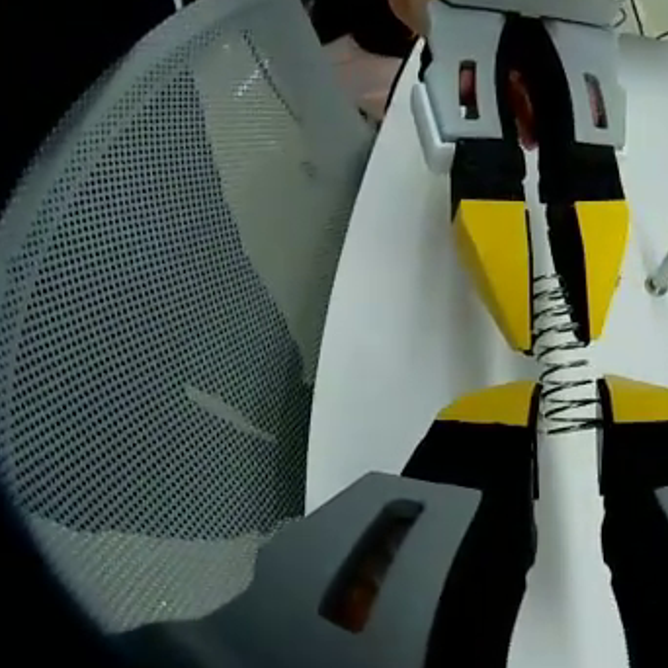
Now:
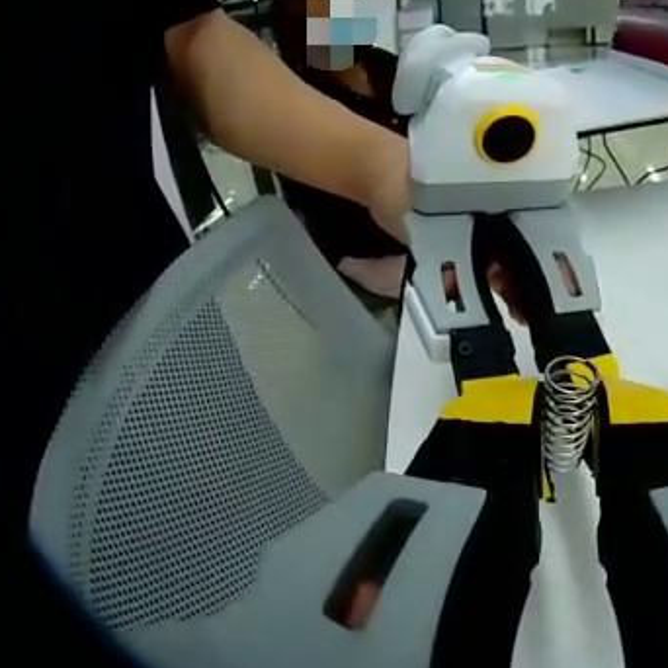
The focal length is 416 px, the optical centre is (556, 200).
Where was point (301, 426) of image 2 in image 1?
[261, 221]
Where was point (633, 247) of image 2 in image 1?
[642, 98]
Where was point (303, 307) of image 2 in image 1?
[287, 91]
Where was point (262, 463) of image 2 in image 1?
[212, 262]
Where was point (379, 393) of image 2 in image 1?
[350, 194]
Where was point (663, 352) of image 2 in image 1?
[651, 209]
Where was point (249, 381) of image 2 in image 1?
[213, 167]
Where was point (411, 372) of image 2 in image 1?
[387, 175]
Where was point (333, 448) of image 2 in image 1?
[291, 248]
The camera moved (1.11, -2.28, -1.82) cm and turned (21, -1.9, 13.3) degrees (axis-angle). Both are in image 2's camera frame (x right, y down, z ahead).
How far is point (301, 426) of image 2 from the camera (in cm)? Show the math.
In image 1: (261, 221)
Lens distortion: too large to triangulate
Depth ≈ 19.6 cm
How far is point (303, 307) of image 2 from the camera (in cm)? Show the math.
In image 1: (287, 91)
Lens distortion: too large to triangulate
Depth ≈ 25.5 cm
